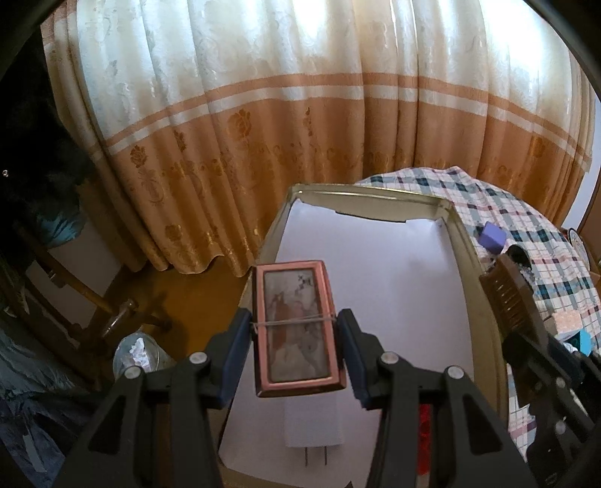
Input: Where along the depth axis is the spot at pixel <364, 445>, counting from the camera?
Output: 113 mm
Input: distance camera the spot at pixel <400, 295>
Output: 197 mm
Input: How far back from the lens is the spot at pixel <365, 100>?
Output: 430 mm
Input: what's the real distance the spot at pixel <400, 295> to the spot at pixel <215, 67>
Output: 598 mm
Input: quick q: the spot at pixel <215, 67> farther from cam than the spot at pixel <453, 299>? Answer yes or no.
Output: yes
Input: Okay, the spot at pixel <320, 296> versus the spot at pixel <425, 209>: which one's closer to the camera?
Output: the spot at pixel <320, 296>
